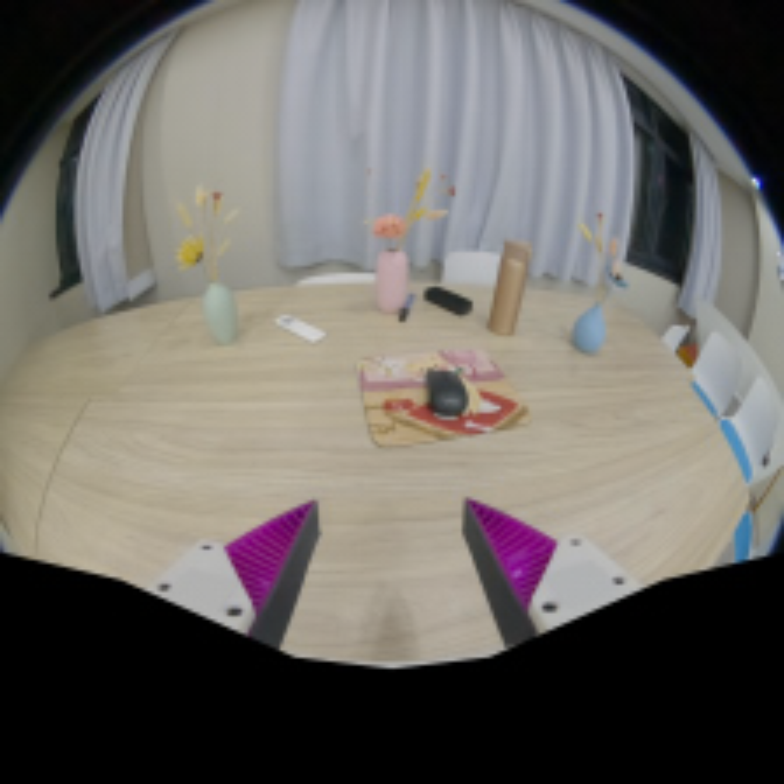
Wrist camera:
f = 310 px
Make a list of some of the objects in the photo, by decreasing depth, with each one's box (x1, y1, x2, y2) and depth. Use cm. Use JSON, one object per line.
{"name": "white chair", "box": [441, 252, 500, 287], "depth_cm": 119.4}
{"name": "white remote control", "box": [276, 315, 326, 343], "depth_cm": 63.8}
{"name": "pink vase", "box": [374, 248, 410, 315], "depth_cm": 62.2}
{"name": "blue vase", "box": [570, 304, 606, 354], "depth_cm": 58.7}
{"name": "artificial flower", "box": [374, 214, 406, 238], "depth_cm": 54.4}
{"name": "brown cylindrical bottle", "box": [486, 242, 532, 336], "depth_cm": 53.7}
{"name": "green vase", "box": [203, 284, 238, 343], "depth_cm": 51.3}
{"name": "colorful mouse pad", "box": [357, 350, 528, 448], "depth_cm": 44.9}
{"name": "black computer mouse", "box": [427, 371, 469, 420], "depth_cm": 44.3}
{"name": "artificial flower", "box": [175, 238, 203, 270], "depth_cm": 43.4}

